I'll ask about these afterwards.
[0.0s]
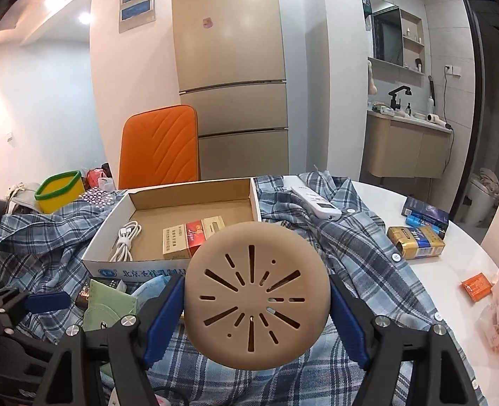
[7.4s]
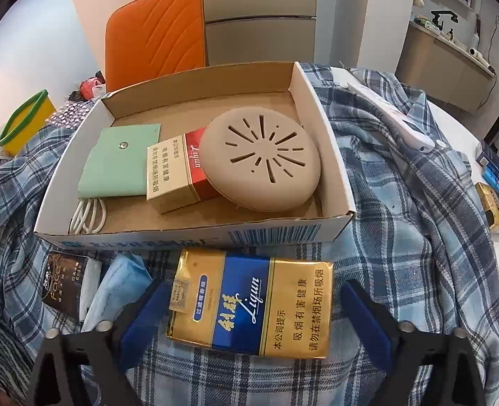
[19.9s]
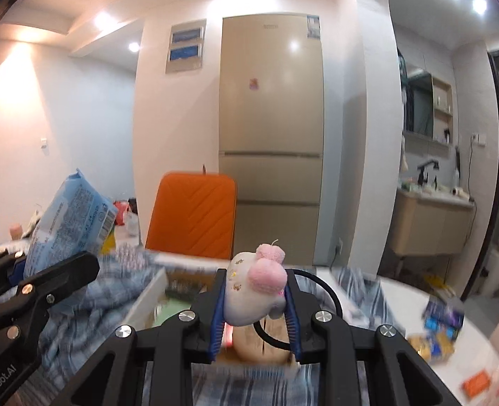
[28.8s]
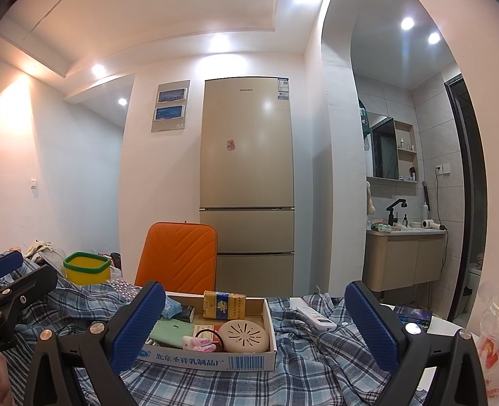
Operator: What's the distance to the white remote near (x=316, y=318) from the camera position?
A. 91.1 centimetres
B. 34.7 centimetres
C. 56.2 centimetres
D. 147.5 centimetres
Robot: B
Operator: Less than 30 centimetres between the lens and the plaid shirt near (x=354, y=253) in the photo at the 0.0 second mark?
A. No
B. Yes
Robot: B
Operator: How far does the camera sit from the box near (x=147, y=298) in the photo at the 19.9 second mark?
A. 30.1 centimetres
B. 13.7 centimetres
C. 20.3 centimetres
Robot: A
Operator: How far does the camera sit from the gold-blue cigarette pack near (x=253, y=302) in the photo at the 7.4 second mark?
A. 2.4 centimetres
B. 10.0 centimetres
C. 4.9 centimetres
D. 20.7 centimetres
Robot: B
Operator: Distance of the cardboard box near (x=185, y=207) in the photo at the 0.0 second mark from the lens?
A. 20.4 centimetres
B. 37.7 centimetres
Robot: B
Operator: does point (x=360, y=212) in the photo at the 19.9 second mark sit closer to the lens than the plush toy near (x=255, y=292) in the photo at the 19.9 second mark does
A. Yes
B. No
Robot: B
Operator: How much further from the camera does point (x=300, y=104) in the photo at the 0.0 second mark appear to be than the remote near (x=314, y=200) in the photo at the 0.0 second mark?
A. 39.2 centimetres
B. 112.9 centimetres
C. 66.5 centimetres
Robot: B
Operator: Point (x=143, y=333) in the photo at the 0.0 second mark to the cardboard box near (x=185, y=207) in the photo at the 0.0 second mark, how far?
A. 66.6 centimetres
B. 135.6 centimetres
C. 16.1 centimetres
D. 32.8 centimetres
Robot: D
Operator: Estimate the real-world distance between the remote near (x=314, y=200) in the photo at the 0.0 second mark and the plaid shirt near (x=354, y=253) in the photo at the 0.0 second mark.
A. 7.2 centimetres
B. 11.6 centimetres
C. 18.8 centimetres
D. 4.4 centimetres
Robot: B
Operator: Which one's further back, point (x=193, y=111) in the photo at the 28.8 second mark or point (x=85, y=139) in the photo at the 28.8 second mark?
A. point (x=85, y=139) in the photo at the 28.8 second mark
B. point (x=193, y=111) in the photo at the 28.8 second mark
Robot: A
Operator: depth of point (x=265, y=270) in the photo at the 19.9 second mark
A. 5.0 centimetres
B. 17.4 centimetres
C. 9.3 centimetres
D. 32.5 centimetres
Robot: C
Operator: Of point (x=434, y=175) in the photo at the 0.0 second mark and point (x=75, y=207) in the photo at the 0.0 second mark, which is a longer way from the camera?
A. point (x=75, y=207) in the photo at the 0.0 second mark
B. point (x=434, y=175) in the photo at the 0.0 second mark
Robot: B
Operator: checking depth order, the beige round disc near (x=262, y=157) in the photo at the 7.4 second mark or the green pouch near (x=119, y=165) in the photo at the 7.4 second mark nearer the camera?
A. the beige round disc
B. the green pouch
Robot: A
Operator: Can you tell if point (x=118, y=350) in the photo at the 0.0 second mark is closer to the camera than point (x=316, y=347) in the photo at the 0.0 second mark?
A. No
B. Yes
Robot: B
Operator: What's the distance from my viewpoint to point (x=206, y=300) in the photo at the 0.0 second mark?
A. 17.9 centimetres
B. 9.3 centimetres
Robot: B
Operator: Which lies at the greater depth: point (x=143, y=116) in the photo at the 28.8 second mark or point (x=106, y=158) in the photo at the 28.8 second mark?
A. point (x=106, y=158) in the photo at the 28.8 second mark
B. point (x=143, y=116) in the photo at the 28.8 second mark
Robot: A
